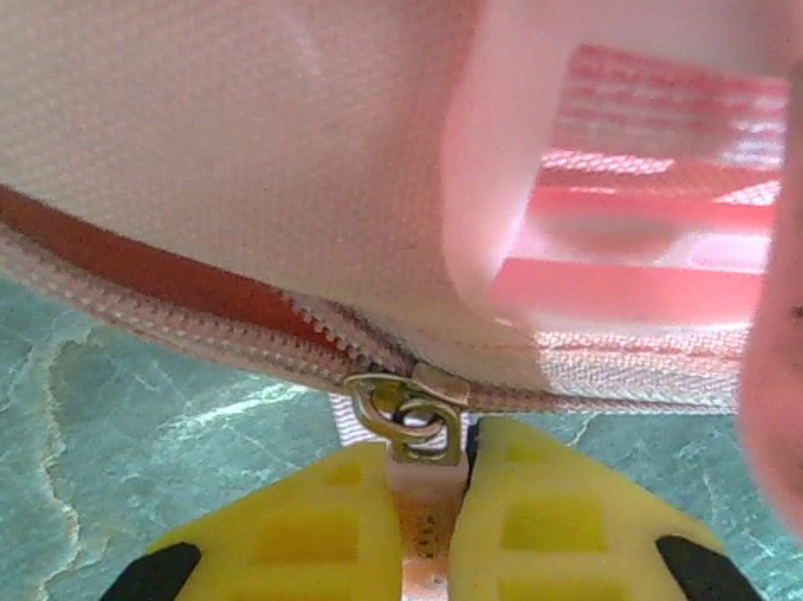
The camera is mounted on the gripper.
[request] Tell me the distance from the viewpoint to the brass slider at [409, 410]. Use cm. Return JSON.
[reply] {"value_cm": 8.1}
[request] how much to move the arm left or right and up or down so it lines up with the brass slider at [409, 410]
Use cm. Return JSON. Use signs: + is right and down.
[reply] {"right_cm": -0.2, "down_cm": -1.6}
